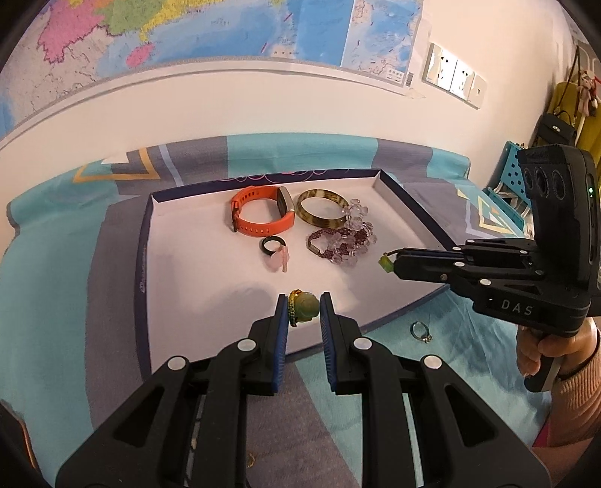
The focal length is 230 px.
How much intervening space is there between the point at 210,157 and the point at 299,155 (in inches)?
5.05

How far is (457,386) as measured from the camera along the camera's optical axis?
0.163 feet

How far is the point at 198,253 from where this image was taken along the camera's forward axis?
0.19m

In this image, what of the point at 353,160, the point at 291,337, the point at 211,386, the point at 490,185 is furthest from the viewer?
the point at 490,185

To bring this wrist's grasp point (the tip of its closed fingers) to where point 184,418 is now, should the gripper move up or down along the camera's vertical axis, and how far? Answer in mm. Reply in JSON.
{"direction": "down", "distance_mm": 19}

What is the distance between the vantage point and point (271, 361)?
2.86 inches

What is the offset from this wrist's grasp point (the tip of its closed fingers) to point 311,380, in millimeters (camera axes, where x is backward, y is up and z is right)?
(-6, -60, 7)

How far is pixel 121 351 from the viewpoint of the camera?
117mm

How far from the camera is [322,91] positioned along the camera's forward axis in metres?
0.29

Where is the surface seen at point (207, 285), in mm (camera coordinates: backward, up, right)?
(-172, -35, -76)

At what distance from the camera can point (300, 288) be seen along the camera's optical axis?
0.19 metres

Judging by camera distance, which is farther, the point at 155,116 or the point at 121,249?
the point at 155,116

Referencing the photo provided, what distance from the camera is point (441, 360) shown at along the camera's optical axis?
6.3 cm

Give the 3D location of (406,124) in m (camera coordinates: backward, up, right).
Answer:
(-0.375, 0.230, 0.204)

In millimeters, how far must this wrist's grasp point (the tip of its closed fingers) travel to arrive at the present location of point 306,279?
63

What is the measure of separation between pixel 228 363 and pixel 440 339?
186mm

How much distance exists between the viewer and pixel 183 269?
0.18 metres

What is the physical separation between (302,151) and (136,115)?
9.69 inches

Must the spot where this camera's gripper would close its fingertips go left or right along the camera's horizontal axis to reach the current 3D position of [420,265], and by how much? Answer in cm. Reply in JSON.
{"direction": "right", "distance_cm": 8.3}

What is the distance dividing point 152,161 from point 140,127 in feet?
0.18

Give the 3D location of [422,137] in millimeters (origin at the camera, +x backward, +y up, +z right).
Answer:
(-411, 223, 256)

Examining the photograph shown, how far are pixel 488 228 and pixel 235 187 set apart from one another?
1.343 feet

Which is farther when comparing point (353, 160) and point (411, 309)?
point (353, 160)

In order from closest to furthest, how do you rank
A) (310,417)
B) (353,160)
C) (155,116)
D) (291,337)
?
1. (310,417)
2. (291,337)
3. (155,116)
4. (353,160)

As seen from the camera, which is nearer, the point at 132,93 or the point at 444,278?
the point at 444,278

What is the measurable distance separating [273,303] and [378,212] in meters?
0.18

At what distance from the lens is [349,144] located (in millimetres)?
348
